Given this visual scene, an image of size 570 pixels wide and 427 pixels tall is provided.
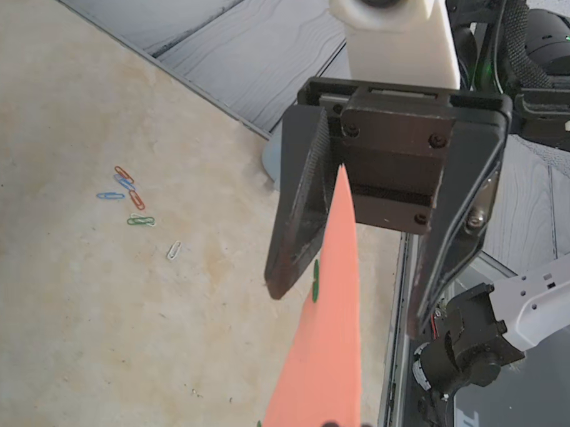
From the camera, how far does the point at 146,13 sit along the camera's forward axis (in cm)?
70.0

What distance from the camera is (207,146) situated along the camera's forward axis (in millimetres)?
618

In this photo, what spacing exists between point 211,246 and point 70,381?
194mm

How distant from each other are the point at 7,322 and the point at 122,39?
47.2 centimetres

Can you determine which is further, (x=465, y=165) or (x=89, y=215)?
(x=89, y=215)

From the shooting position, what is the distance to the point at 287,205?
6.64 inches

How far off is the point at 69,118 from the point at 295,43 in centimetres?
33.4

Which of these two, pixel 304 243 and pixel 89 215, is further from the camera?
pixel 89 215

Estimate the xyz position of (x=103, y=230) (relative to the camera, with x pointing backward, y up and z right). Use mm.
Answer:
(-474, -16, -188)

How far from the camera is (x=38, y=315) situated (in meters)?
0.399

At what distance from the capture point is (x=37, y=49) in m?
0.584

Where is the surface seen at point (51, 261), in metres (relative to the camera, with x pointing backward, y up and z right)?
(-0.430, -0.043, -0.217)

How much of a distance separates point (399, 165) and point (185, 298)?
333mm

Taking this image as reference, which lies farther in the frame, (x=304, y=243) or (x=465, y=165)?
(x=304, y=243)

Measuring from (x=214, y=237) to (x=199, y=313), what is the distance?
0.098 metres

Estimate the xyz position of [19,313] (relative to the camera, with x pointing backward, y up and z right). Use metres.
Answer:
(-0.393, -0.080, -0.224)

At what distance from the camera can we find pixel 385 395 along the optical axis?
506mm

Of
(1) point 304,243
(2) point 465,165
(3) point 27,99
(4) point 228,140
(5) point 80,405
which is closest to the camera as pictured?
(2) point 465,165

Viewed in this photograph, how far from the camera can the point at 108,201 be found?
1.621 feet

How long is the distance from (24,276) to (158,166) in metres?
0.196

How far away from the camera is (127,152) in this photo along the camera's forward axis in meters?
0.549

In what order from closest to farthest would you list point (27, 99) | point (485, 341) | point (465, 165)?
point (465, 165) → point (485, 341) → point (27, 99)

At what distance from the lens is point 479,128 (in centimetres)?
16.0
